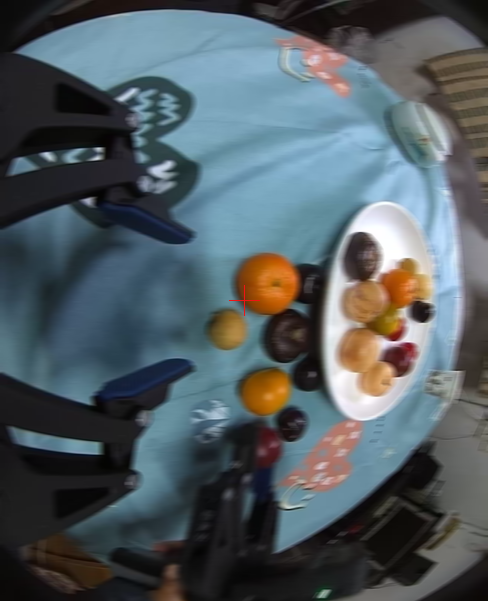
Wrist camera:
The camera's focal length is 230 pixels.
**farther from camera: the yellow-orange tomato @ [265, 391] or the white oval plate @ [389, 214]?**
the white oval plate

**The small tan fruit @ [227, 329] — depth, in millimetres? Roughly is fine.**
approx. 156 mm

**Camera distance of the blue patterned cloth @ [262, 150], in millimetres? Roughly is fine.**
approx. 170 mm

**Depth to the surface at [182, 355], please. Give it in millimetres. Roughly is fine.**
approx. 162 mm

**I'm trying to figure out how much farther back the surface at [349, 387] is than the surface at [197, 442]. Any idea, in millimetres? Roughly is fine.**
approx. 59 mm

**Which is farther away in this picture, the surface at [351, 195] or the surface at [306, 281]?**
the surface at [351, 195]

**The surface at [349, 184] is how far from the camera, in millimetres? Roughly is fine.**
approx. 216 mm

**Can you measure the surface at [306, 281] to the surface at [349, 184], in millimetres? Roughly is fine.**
approx. 138 mm

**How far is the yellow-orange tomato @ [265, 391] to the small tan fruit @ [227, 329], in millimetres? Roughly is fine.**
approx. 56 mm

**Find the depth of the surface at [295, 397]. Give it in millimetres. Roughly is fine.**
approx. 210 mm

